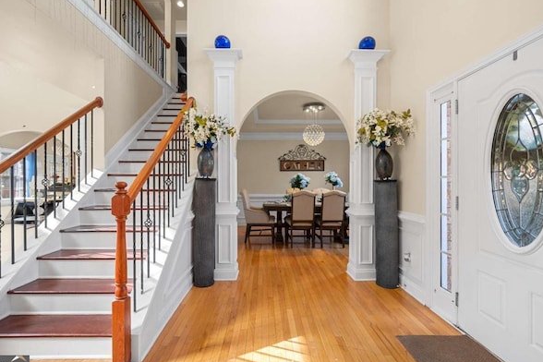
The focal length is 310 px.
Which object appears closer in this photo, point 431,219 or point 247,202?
point 431,219

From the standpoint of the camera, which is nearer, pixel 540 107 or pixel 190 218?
pixel 540 107

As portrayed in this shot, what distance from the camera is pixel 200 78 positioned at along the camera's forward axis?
392 centimetres

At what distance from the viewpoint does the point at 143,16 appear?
19.4ft

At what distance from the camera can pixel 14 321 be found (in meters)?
2.20

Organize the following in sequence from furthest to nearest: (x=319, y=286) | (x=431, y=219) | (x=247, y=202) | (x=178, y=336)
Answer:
(x=247, y=202), (x=319, y=286), (x=431, y=219), (x=178, y=336)

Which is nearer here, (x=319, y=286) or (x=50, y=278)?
(x=50, y=278)

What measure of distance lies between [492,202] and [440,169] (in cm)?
74

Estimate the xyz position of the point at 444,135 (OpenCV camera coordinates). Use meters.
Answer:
(1.62, -0.43, 2.96)

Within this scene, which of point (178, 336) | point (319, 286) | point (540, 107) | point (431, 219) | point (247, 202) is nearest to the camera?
point (540, 107)

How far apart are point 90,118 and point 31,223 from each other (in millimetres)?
3164

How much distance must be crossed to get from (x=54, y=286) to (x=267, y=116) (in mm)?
6283

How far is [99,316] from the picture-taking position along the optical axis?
7.63ft

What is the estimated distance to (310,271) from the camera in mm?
4320

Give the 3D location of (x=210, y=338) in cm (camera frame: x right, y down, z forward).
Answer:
(-48, 123, 246)

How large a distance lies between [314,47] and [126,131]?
2.91 meters

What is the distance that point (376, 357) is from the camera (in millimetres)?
2212

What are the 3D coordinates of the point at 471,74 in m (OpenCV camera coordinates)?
(1.60, -0.85, 2.53)

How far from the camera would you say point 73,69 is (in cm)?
372

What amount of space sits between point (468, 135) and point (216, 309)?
2.68 m

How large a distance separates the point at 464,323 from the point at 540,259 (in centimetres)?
101

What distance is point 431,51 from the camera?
3070 millimetres

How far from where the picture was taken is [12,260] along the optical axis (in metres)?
2.46
